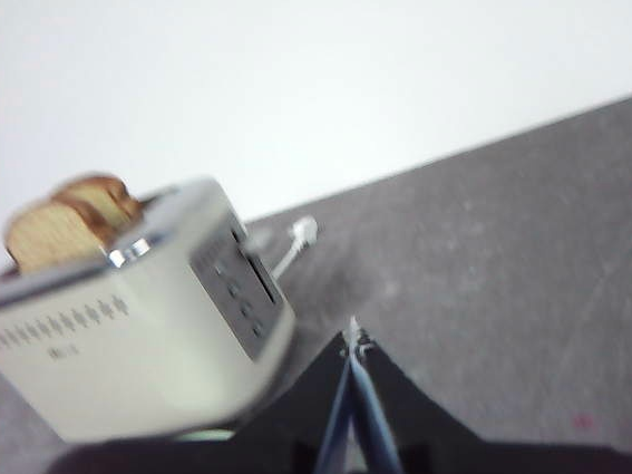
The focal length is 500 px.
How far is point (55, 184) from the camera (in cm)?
94.9
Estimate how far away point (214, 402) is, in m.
0.410
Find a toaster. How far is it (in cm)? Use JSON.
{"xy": [161, 335], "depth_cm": 38.0}
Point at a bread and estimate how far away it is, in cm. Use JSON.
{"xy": [59, 231], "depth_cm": 41.7}
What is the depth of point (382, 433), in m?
0.084
